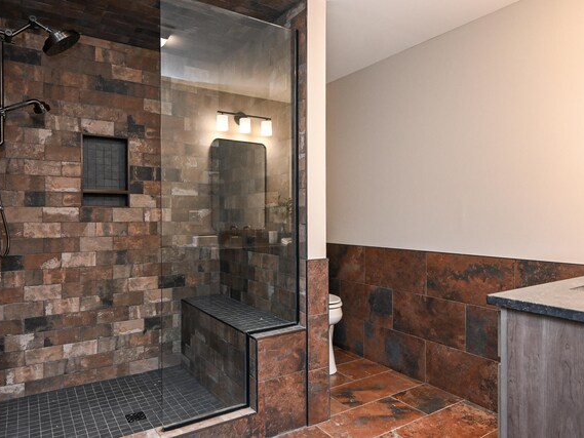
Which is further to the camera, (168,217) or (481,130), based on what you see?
(481,130)

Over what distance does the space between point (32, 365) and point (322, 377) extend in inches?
79.0

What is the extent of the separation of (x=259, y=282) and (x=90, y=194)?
59.8 inches

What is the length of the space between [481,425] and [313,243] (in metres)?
1.48

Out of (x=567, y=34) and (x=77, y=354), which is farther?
(x=77, y=354)

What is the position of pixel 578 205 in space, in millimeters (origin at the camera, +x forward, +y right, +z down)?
(2291, 1594, -74)

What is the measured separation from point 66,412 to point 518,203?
122 inches

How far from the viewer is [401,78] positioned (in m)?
3.30

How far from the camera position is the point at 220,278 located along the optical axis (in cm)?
254

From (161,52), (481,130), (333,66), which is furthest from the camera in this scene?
(333,66)

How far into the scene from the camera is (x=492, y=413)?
2598 millimetres

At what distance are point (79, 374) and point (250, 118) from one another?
87.9 inches

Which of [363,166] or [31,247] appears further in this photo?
[363,166]

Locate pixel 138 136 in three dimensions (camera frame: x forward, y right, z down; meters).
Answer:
(3.26, -1.20, -0.64)

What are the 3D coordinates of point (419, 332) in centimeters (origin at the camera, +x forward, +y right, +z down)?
(315, 97, 87)

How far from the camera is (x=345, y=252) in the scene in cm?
388

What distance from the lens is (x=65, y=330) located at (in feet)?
9.85

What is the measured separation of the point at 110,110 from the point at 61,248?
108 centimetres

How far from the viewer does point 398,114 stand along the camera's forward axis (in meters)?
3.34

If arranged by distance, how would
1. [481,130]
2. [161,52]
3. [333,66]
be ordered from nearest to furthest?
[161,52] < [481,130] < [333,66]

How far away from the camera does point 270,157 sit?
2.53 meters

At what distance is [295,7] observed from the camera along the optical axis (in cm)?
259

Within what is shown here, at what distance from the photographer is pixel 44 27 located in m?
2.54
